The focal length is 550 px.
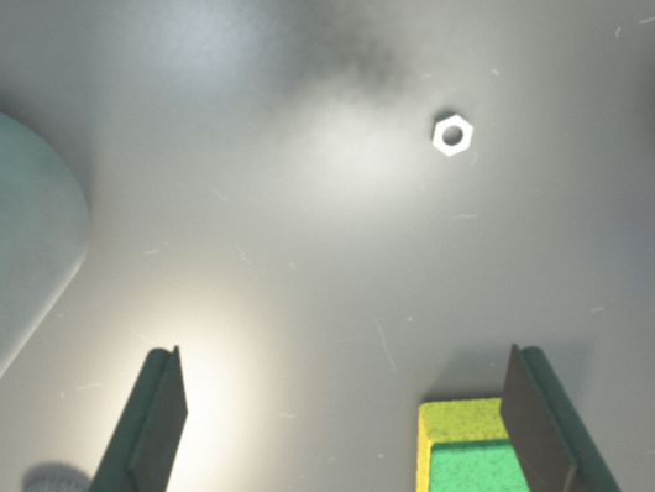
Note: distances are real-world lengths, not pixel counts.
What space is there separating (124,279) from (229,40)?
109 mm

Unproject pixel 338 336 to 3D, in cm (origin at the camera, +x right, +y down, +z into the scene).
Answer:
(0.5, 4.1, 24.8)

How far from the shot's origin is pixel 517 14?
0.185 metres

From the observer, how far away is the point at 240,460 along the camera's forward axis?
283mm

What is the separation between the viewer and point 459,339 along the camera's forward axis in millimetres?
251

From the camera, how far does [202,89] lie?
19.4 cm

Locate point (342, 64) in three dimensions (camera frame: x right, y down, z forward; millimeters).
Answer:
(5, -64, 191)

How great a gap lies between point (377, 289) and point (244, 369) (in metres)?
0.073

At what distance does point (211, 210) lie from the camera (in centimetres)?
21.6

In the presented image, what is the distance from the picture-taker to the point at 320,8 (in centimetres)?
18.2

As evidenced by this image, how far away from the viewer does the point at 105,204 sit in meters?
0.213

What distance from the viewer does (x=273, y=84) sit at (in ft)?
0.635

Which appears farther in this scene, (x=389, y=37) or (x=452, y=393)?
(x=452, y=393)

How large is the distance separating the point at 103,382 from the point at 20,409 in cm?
4.4

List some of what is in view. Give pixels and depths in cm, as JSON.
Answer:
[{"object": "sponge", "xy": [469, 470], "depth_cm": 24.6}, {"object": "nut", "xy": [457, 141], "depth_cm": 20.2}]

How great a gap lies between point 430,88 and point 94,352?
0.184m
